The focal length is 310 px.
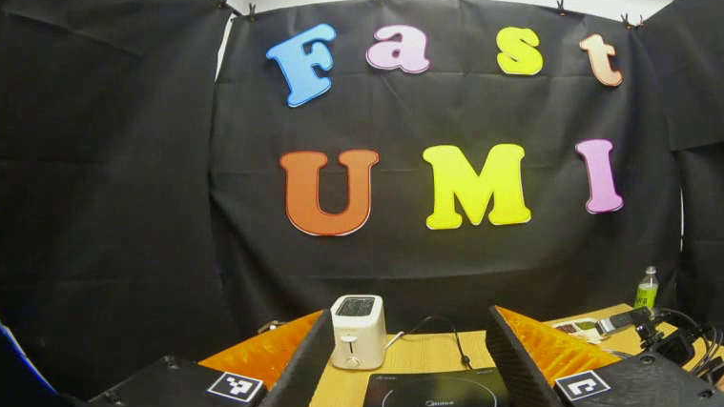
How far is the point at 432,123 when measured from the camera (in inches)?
36.19

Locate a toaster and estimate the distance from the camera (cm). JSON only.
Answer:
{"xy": [359, 331], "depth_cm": 58.4}

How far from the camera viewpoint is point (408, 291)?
0.883 m

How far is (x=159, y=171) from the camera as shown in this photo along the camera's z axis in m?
0.742

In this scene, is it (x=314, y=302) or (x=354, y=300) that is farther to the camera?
(x=314, y=302)

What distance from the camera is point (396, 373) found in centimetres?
59.0

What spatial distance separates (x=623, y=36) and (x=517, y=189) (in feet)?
3.542

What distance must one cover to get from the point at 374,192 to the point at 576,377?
33.97 inches

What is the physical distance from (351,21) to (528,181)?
0.945m

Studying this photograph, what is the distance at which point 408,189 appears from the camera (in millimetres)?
908

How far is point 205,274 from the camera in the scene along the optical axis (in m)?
0.833

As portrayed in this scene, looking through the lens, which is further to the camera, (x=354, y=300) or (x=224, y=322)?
(x=224, y=322)

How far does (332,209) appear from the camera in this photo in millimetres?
926

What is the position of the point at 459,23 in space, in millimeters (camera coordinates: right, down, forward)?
(343, -781, 926)

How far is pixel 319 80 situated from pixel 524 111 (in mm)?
723

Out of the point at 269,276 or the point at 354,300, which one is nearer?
the point at 354,300

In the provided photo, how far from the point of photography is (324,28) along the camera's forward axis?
0.988m

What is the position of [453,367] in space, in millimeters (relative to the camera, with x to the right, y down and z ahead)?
(190, 439, 590)
